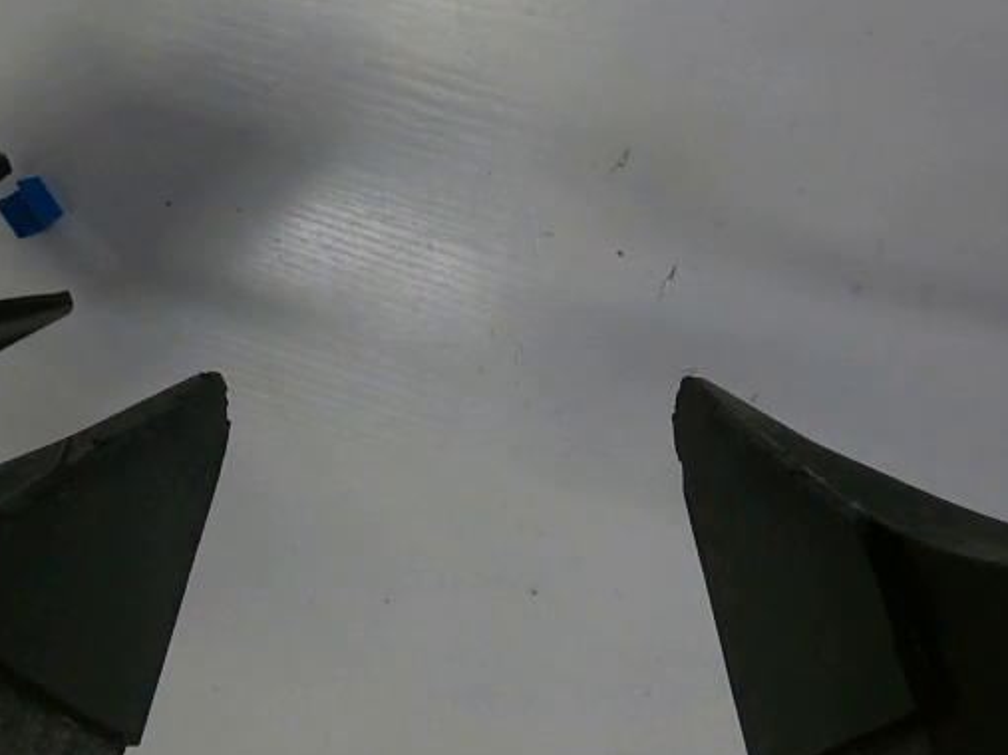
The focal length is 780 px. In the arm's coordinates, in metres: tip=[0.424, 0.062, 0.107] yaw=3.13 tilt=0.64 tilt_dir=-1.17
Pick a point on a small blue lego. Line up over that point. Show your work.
Small blue lego: pixel (28, 211)
Where the gripper would land: (548, 271)
Error right in the image: about -0.187 m
Error up in the image: about 0.010 m
Image right, in the arm's axes = (cos(yaw), sin(yaw)) = (cos(3.13), sin(3.13)) = (-1.000, 0.012)
Image up, in the arm's axes = (-sin(yaw), cos(yaw)) = (-0.012, -1.000)
Move = error right * image right + error up * image up = -0.187 * (-1.000, 0.012) + 0.010 * (-0.012, -1.000) = (0.187, -0.012) m
Goal = tip + move = (0.424, 0.062) + (0.187, -0.012) = (0.611, 0.050) m
Distance to move = sqrt(0.187^2 + (-0.012)^2) = 0.187 m
Already lined up (within 0.02 m)? 0.187 >= 0.02, so no
